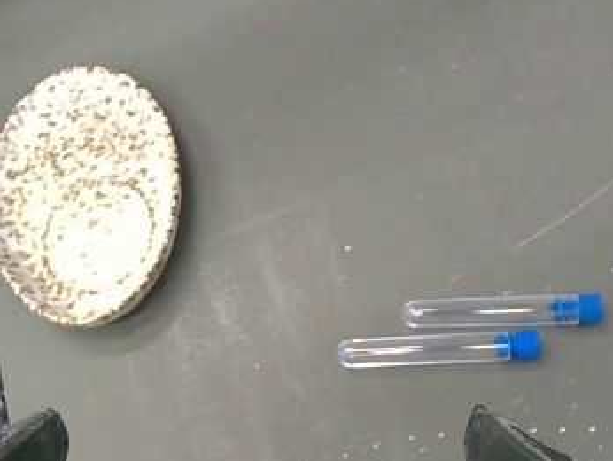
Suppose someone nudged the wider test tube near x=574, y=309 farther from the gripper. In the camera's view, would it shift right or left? right
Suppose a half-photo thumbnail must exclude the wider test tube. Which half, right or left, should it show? left
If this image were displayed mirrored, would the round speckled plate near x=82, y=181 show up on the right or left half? right
